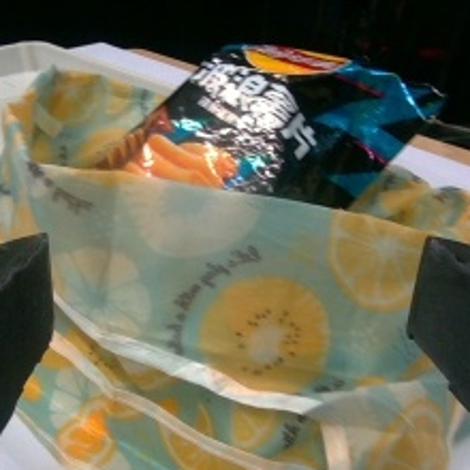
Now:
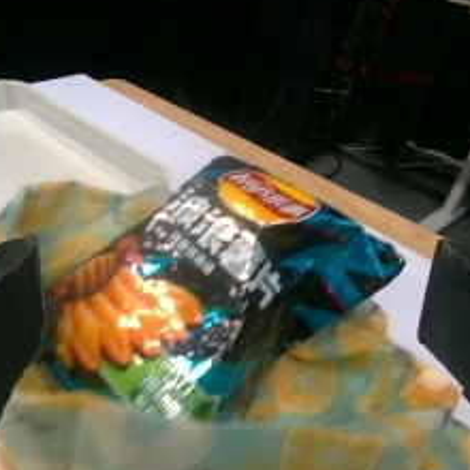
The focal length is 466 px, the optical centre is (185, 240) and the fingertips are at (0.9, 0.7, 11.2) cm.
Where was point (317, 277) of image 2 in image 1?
[352, 139]
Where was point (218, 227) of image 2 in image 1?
[247, 85]
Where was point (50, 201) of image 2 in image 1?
[76, 93]
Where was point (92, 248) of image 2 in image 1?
[121, 136]
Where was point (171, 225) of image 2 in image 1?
[200, 91]
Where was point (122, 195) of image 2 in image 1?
[148, 90]
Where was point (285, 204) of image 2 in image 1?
[314, 61]
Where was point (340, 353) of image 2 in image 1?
[384, 214]
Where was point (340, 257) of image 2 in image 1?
[375, 114]
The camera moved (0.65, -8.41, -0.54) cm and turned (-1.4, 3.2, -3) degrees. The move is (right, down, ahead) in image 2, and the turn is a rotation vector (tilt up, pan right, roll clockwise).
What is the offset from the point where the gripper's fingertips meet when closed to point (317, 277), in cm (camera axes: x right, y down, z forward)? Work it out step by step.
Match in image 1: (352, 139)
Lens distortion: small
Corrected for the turn = (352, 139) rotated by (1.4, -3.2, 3) degrees = (329, 137)
Parallax in y = 137 − 277 = -140 px
Pixels from centre = 137 − 240 = -103 px
Depth = (focal length × move down − pixels from centre × move ahead) ÷ parallax = (466 × (-8.41) − (-103) × (-0.54)) ÷ (-140) = (-3919.06 − 55.62) ÷ (-140) = -3974.68 ÷ (-140) = 28.4 cm
Right of the camera = (x − centre x) × depth ÷ focal length = (317 − 185) × 28.4 ÷ 466 = 8.0 cm
Down from the camera = (y − centre y) × depth ÷ focal length = (277 − 240) × 28.4 ÷ 466 = 2.3 cm
Offset = (right, down, depth) − fingertips = (8.0, 2.3, 28.4) − (0.9, 0.7, 11.2) = (7.1, 1.6, 17.2) cm
Between the fingers? no
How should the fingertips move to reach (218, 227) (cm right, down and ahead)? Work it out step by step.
Match in image 1: (247, 85)
Lens distortion: small
Corrected for the turn = (247, 85) rotated by (1.4, -3.2, 3) degrees = (229, 76)
Parallax in y = 76 − 227 = -151 px
Pixels from centre = 76 − 240 = -164 px
Depth = (focal length × move down − pixels from centre × move ahead) ÷ parallax = (466 × (-8.41) − (-164) × (-0.54)) ÷ (-151) = (-3919.06 − 88.56) ÷ (-151) = -4007.62 ÷ (-151) = 26.5 cm
Right of the camera = (x − centre x) × depth ÷ focal length = (218 − 185) × 26.5 ÷ 466 = 1.9 cm
Down from the camera = (y − centre y) × depth ÷ focal length = (227 − 240) × 26.5 ÷ 466 = -0.7 cm
Offset = (right, down, depth) − fingertips = (1.9, -0.7, 26.5) − (0.9, 0.7, 11.2) = (1.0, -1.4, 15.3) cm
Between the fingers? no
